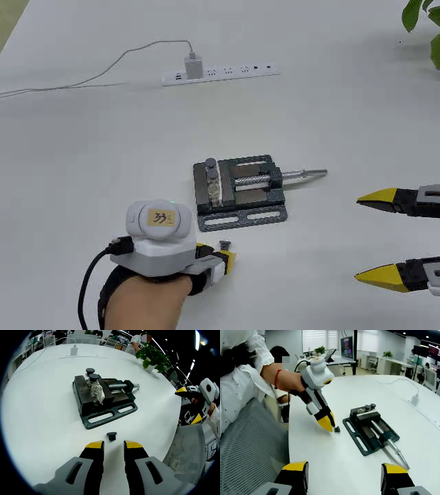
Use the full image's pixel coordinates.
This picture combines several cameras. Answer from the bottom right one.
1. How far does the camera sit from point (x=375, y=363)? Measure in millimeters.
Somewhere near 3603 mm.
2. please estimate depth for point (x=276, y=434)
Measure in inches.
Somewhere near 11.1 in.
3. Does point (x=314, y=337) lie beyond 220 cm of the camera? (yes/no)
yes
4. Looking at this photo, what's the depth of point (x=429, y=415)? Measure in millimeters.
Depth: 334 mm.
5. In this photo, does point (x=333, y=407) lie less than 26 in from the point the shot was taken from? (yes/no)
yes
